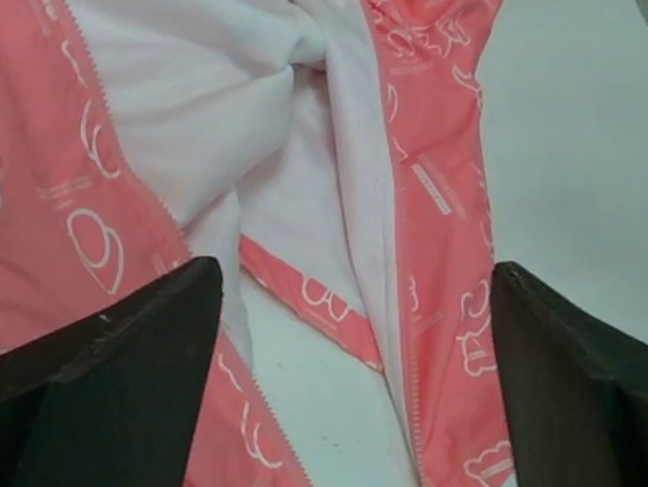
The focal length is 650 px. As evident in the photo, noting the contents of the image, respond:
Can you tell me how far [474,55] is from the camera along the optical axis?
500 mm

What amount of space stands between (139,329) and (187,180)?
22.9cm

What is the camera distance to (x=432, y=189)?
1.387 feet

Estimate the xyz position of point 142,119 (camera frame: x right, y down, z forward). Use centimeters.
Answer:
(-9.0, -6.2, 32.7)

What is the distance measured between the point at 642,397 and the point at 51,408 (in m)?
0.07

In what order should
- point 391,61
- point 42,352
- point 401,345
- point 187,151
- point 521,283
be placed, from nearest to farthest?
point 42,352 → point 521,283 → point 187,151 → point 401,345 → point 391,61

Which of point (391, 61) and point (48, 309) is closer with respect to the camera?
point (48, 309)

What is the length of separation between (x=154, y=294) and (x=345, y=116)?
30.2 cm

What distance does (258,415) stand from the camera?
33.6cm

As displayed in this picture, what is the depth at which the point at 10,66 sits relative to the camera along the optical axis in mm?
273

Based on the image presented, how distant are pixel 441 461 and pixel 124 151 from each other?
249 mm

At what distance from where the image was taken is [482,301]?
0.42 metres

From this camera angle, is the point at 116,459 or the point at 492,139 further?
the point at 492,139

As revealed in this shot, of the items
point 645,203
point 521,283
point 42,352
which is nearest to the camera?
point 42,352

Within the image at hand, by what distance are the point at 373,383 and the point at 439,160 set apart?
0.15 m

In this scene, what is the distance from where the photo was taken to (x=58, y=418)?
79 mm

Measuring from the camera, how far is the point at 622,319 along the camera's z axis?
1.736 ft

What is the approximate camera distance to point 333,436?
36.8 cm

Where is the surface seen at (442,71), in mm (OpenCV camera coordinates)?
(90, -130, 476)

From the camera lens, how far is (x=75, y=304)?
27.0 cm

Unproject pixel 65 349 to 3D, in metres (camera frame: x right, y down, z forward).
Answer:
(-0.036, 0.015, 0.095)

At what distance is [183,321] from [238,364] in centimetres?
21.3

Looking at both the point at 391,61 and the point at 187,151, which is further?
the point at 391,61
